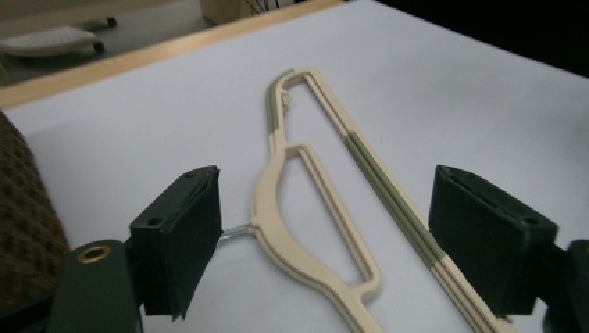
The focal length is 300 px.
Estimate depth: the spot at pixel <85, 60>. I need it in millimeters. 1552
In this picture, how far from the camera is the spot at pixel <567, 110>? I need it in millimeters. 372
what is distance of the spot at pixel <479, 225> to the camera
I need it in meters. 0.076
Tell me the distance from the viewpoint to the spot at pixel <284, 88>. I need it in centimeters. 38.5
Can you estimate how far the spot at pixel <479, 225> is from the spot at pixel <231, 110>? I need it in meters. 0.315
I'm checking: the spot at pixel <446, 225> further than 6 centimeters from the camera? Yes.
